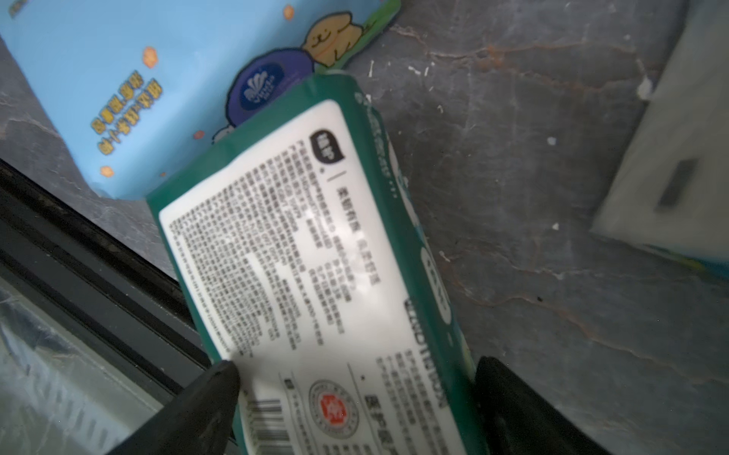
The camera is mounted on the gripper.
To place the light blue pack at column 148, row 76 at the green pack at column 289, row 225, would a person move it down or up in the picture?
down
For a robot that picked up the light blue pack at column 148, row 76, which way would it carry it to reach the green pack at column 289, row 225, left or right in the frame?
right
